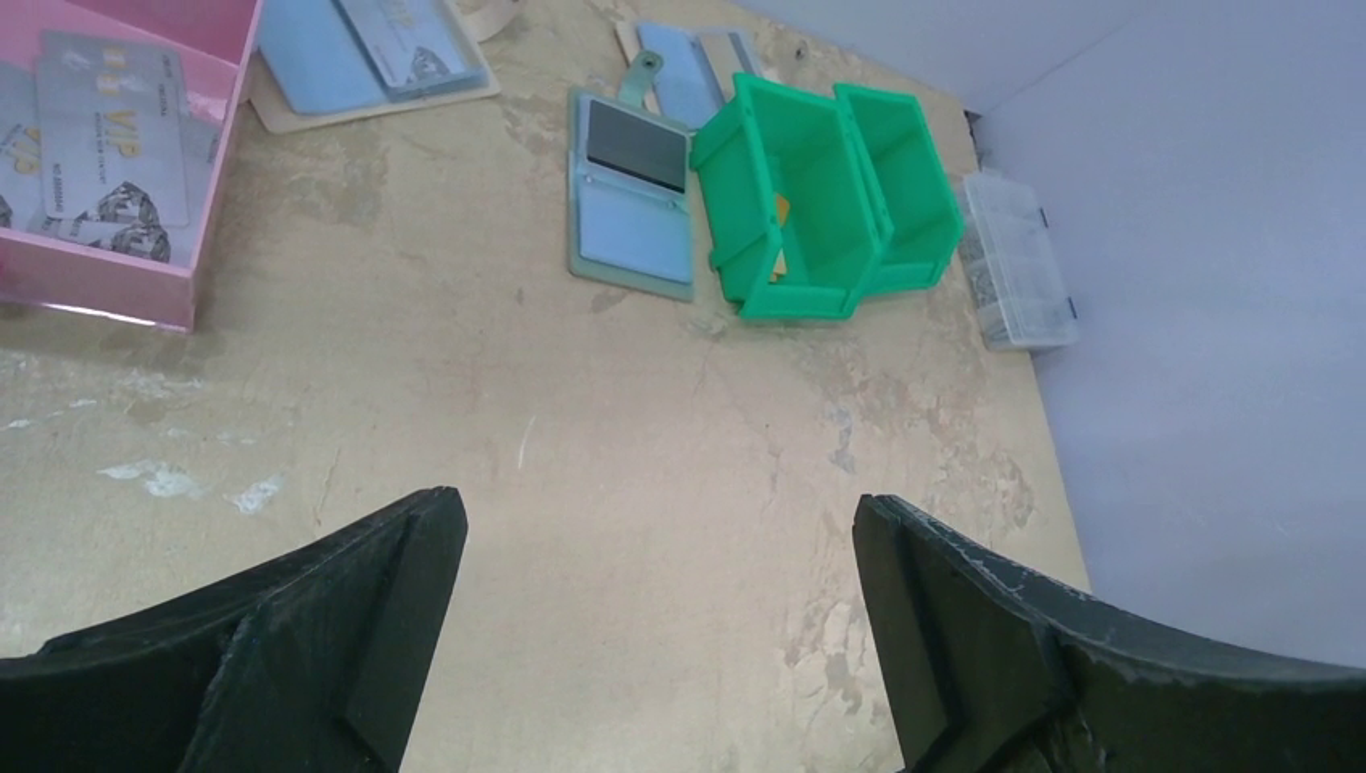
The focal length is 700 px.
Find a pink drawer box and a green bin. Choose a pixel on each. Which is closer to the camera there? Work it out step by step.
Pink drawer box: at (58, 274), depth: about 29.1 cm
Green bin: at (751, 132), depth: about 51.9 cm
Depths: 29.1 < 51.9
Closer to the camera: pink drawer box
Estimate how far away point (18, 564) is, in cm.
29.4
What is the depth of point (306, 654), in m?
0.088
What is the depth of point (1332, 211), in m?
0.637
